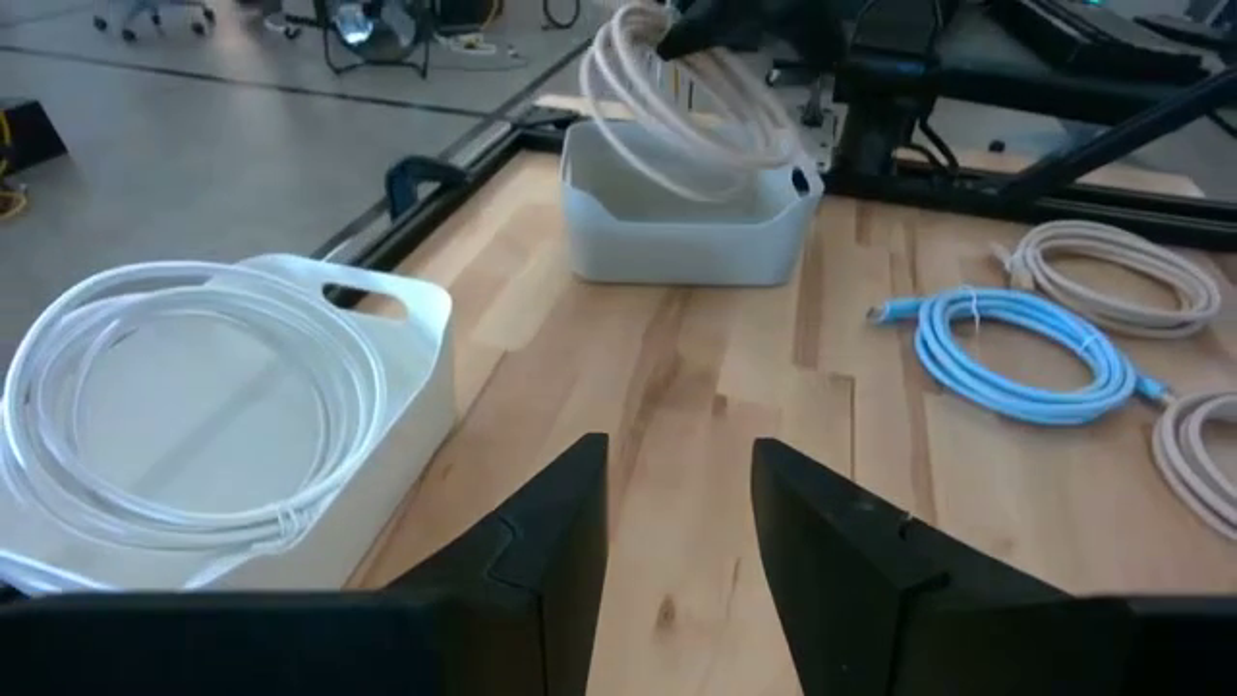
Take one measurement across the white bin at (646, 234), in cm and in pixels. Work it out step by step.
Real span ~ 18.3 cm
Edge pixels: (563, 194), (800, 248)
Span in the image = sqrt((800 - 563)**2 + (248 - 194)**2) = 243 px
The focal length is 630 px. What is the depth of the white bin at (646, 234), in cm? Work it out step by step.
Depth = focal length * real span / span in the image = 630 * 18.3 / 243 = 47.4 cm
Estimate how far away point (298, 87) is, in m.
3.488
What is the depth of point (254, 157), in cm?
279.7
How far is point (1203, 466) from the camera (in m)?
0.347
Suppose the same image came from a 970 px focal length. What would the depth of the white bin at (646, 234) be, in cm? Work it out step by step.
Depth = focal length * real span / span in the image = 970 * 18.3 / 243 = 73.0 cm
